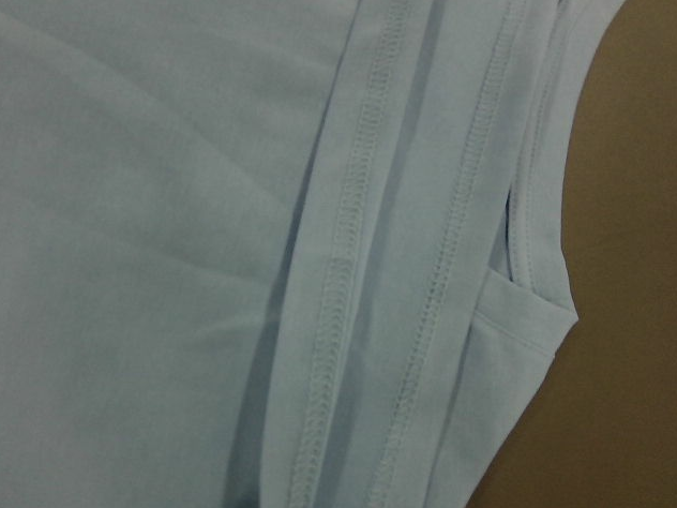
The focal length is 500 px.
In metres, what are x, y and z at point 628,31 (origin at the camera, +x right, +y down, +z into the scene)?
(0.133, -0.102, 0.225)

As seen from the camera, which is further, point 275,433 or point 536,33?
point 536,33

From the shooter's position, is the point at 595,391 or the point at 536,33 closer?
the point at 595,391

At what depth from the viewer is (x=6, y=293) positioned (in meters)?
0.145

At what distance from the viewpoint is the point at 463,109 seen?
0.195 meters

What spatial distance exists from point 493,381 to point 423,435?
0.033 meters

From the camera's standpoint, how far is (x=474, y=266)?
0.603 feet

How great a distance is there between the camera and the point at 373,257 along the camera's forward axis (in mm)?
175

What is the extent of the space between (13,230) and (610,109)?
232mm

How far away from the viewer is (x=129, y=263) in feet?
0.508

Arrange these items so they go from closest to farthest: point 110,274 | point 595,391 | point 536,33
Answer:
point 110,274 → point 595,391 → point 536,33

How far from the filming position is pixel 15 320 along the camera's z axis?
0.474 ft

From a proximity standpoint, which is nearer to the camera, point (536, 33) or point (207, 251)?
point (207, 251)

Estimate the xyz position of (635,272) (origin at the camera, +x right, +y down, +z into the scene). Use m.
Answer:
(0.122, 0.008, 0.203)

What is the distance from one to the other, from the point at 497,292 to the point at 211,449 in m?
0.113

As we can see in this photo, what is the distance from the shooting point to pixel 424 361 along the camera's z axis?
0.173 m

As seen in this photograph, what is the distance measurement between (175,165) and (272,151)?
33mm

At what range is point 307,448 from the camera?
0.158 meters

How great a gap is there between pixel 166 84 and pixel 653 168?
20.2 cm

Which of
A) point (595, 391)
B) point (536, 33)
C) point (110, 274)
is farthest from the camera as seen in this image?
point (536, 33)

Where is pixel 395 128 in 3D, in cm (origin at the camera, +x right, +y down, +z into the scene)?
(2.2, -4.7, 18.6)

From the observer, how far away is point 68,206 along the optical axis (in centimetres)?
15.3
